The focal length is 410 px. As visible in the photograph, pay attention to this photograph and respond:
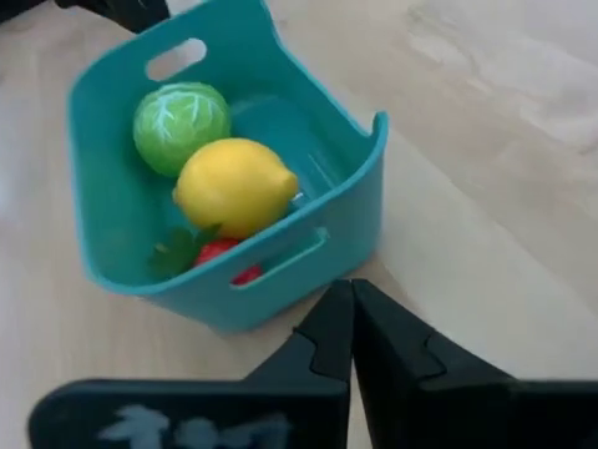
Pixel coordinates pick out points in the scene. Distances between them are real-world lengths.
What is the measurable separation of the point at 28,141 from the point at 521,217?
0.326 metres

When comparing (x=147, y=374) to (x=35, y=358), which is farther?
(x=35, y=358)

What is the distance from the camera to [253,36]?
8.21 inches

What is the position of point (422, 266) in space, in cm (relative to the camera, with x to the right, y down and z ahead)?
(4.9, 1.6, 15.7)

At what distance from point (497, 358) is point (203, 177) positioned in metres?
0.122

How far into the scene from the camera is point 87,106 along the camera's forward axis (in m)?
0.190

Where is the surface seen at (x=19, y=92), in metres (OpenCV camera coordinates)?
(-0.240, -0.113, 0.352)

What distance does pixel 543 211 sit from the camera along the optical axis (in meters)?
0.155

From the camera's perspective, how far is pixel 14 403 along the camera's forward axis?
0.577 feet

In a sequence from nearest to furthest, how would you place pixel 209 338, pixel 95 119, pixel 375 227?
pixel 375 227
pixel 209 338
pixel 95 119

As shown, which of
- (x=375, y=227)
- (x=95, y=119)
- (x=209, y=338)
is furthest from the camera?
(x=95, y=119)

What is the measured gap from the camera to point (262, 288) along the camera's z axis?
0.442 ft

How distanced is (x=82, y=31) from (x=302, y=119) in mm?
298

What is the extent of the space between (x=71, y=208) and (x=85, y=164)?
0.091 m

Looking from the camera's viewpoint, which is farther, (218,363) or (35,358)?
(35,358)

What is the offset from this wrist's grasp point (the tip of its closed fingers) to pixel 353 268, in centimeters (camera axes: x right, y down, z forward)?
(0.9, -0.1, 5.6)

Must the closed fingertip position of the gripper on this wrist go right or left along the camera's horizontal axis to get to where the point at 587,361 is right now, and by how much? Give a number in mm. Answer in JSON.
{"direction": "right", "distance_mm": 77}

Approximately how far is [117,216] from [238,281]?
2.58 inches

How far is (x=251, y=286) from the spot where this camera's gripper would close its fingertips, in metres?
0.036

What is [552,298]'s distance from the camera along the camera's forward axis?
136mm

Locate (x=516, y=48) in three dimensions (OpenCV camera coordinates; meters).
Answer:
(0.115, -0.094, 0.210)

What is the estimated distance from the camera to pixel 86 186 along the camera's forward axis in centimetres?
15.5

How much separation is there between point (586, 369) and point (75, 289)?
21.6cm

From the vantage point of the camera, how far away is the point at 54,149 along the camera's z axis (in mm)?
285

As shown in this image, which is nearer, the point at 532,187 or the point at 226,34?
the point at 532,187

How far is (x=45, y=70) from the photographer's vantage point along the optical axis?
0.363m

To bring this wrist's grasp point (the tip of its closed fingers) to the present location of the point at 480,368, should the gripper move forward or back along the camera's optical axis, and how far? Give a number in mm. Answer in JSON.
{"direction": "back", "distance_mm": 49}
